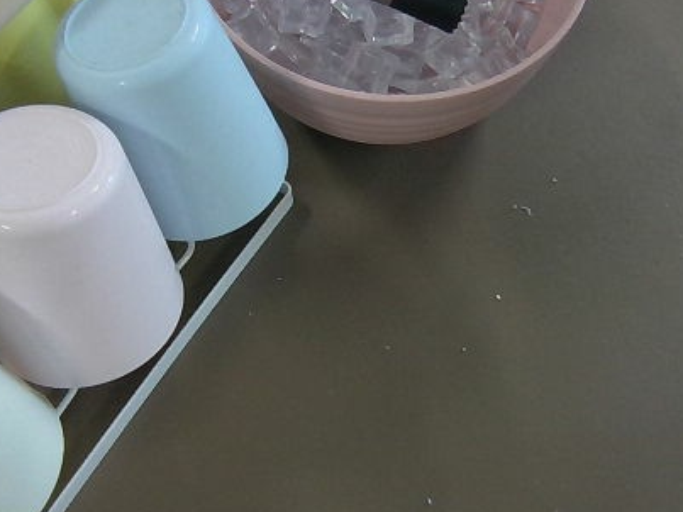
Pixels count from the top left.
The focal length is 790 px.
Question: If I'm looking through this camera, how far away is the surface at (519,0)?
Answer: ~41.3 cm.

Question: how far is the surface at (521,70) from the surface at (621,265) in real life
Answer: ~12.9 cm.

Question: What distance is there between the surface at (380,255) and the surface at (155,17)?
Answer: ~18.4 cm.

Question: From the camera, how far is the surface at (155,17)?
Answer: ~27.7 cm.

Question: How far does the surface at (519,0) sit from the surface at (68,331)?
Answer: ~28.2 cm.

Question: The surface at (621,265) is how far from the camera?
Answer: ~41.7 cm.

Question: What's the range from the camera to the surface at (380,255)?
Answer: ~41.8 cm.

